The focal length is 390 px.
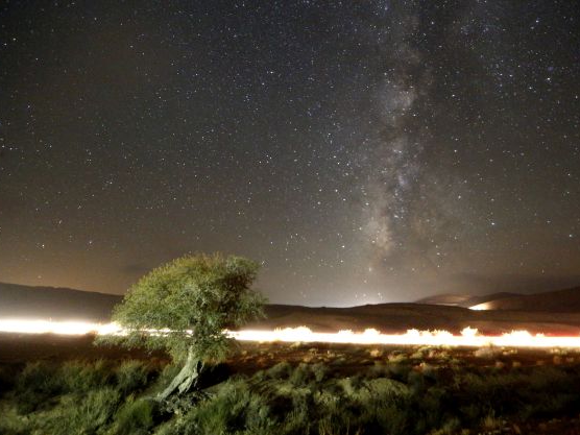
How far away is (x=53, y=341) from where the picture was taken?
97.5ft

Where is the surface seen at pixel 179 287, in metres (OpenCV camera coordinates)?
(-4.60, 2.95, 16.32)

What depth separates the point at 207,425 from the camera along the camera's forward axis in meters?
12.1

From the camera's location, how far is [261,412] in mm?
12815

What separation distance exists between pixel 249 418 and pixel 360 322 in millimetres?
44567

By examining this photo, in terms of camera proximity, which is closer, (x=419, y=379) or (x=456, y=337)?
(x=419, y=379)

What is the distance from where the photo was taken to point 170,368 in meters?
18.5

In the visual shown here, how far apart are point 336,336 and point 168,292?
2686 centimetres

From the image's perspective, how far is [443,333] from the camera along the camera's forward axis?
135 feet

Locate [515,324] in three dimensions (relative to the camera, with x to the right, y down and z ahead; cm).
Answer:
(3010, 1440, 5146)

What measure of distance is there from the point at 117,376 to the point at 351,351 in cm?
1472

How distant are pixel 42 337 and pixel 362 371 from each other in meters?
27.5

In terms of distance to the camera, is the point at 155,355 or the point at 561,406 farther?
the point at 155,355

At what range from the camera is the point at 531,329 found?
48925 millimetres

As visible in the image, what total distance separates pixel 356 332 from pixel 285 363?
30247 mm

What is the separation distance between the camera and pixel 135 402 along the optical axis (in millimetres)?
14615

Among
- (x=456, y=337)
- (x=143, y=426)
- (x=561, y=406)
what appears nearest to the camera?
(x=561, y=406)

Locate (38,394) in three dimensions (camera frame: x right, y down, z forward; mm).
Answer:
(-10136, 7160, 15760)

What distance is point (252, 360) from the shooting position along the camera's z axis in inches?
886

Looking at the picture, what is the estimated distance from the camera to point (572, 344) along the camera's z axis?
30096mm

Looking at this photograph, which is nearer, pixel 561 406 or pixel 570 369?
pixel 561 406

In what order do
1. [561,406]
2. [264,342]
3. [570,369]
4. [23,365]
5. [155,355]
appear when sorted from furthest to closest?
[264,342] → [155,355] → [23,365] → [570,369] → [561,406]

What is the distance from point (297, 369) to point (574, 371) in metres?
11.5
